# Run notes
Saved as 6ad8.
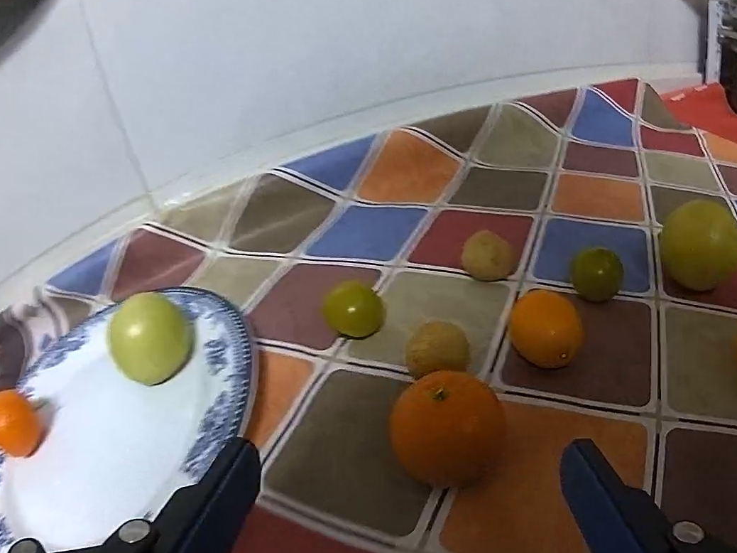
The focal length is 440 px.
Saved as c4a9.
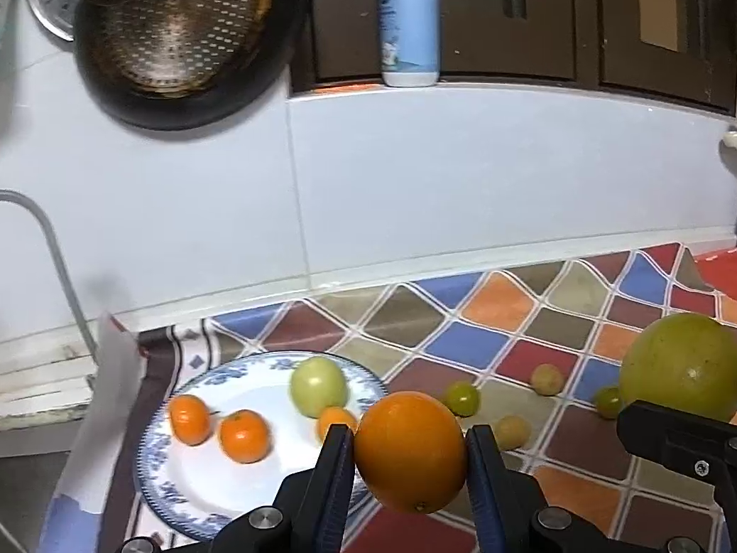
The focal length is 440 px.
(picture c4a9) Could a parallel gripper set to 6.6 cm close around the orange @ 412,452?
yes

